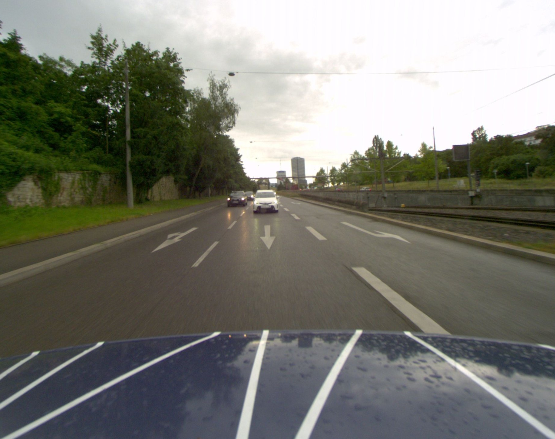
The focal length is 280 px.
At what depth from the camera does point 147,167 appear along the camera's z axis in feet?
66.5

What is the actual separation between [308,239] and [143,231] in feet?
22.1

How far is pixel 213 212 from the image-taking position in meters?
21.8

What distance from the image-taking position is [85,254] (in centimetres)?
719

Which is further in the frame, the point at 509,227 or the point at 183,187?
the point at 183,187

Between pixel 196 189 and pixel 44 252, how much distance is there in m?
36.7

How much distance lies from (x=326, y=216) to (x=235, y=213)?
6.86m

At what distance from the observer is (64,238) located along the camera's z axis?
9.58 m

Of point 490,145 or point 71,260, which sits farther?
point 490,145

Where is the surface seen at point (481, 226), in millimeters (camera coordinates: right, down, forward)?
(8838, 224, 12496)

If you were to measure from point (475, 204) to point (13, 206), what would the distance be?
122ft

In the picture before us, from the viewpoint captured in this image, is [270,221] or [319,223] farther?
[270,221]

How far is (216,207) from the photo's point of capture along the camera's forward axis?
2681 cm

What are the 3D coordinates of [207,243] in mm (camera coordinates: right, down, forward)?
(-2331, 744, 9036)

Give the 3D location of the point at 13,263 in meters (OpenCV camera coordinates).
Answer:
(-6.25, 1.01, 6.36)

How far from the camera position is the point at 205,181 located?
4016 centimetres

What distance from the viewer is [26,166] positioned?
12.9 metres

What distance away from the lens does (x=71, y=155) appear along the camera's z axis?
1732 cm

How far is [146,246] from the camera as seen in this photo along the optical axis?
8.87 m

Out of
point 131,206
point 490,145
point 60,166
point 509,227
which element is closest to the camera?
point 509,227

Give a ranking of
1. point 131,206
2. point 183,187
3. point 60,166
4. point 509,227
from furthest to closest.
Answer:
point 183,187
point 131,206
point 60,166
point 509,227

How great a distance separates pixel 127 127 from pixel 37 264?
1664cm

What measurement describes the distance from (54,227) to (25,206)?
4.85 metres
